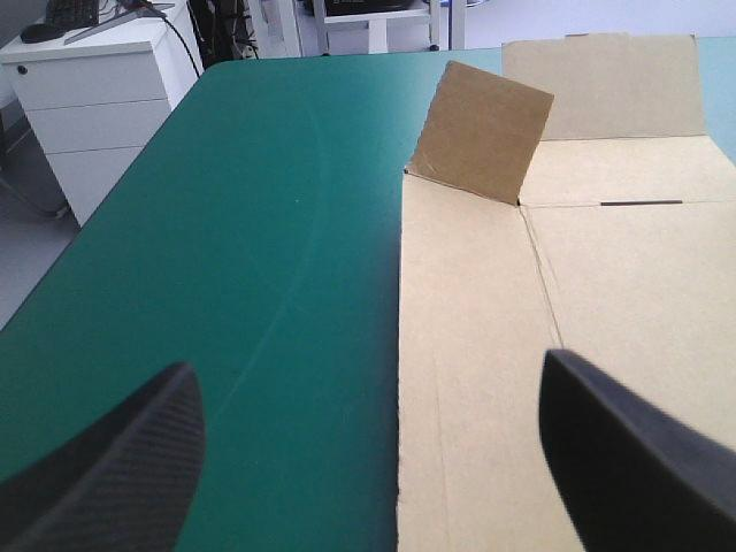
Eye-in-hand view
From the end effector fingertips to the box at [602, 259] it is thirty-two centimetres.
